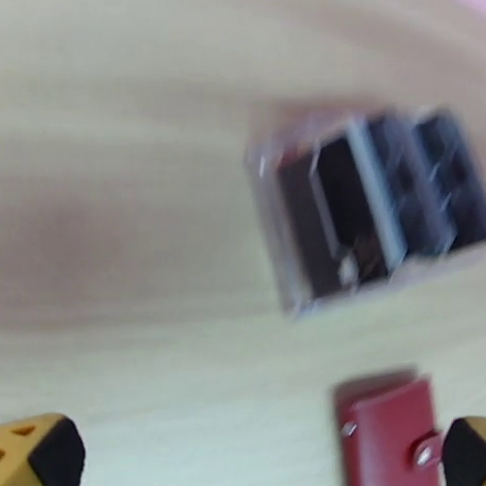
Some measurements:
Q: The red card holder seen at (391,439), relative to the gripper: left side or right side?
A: right
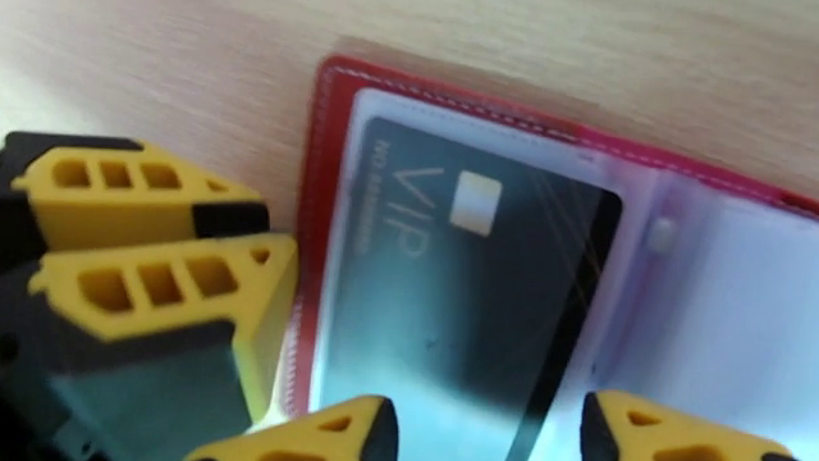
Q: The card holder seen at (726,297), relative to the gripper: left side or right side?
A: right
